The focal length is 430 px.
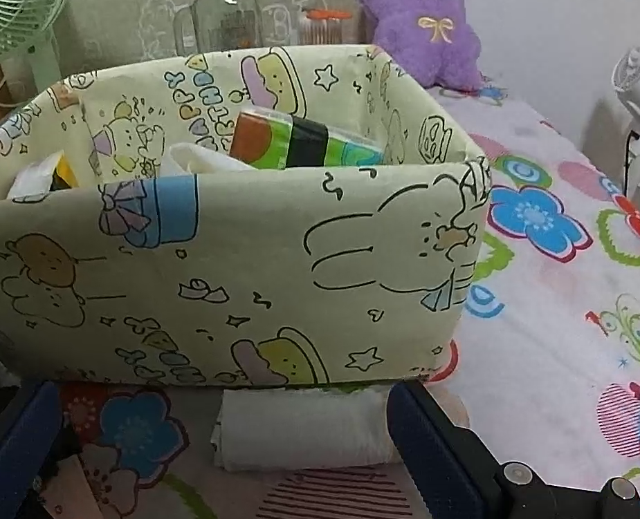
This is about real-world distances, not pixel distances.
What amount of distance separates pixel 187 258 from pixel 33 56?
467 mm

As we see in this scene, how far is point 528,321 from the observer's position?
19.7cm

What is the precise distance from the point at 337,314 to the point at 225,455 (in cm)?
6.2

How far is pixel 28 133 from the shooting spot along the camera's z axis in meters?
0.171

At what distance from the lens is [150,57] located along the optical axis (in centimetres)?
53.0

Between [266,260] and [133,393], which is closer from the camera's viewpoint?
[266,260]

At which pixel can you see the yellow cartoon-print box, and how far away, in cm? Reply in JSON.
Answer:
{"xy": [214, 276], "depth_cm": 12.1}

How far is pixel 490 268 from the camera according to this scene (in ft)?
0.741

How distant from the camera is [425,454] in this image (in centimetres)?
9.5

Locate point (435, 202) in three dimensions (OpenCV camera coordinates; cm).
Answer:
(3.1, -1.5, 11.0)

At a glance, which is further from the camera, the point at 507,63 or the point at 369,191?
the point at 507,63

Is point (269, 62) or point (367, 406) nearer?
point (367, 406)

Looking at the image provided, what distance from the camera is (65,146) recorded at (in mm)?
205

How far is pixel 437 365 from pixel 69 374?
150 mm

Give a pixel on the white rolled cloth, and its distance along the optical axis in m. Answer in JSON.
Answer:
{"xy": [304, 428], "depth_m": 0.141}

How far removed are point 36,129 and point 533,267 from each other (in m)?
0.284

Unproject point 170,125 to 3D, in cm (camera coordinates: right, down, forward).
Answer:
(-8.5, -8.0, 23.2)

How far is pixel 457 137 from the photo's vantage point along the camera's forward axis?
4.93 inches

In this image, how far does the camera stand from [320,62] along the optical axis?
22.1cm
